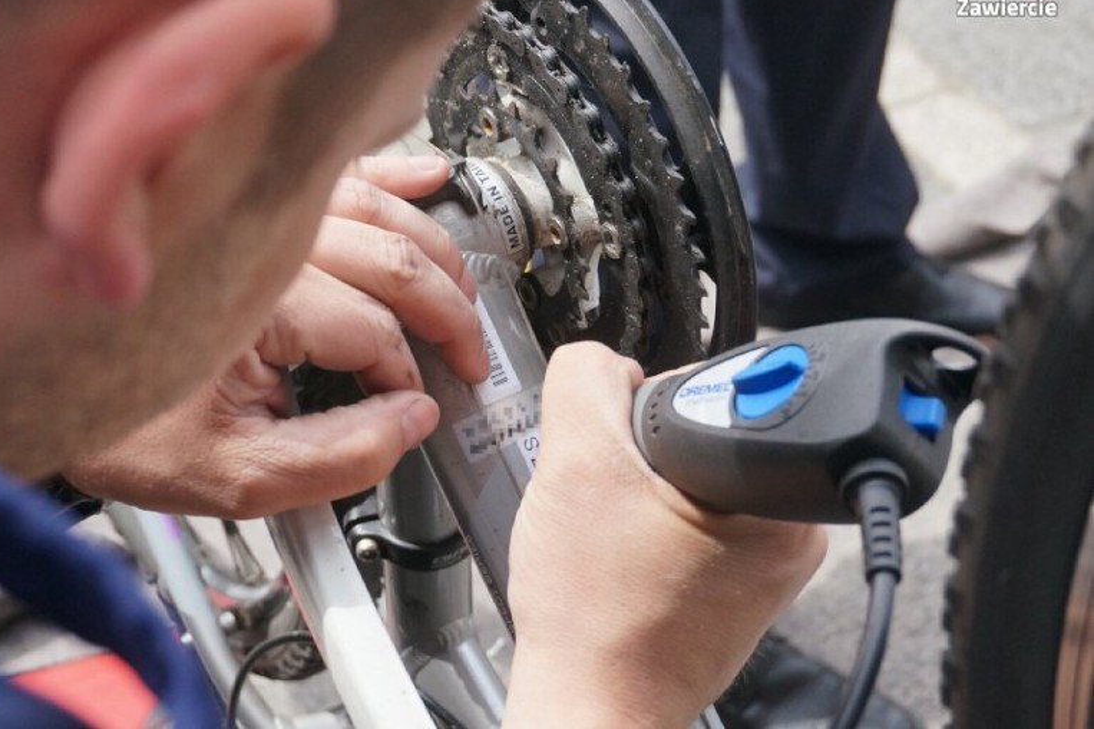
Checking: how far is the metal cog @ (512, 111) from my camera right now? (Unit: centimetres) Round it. Around 76 centimetres.
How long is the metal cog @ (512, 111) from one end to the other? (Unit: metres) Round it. Somewhere around 0.14 metres.
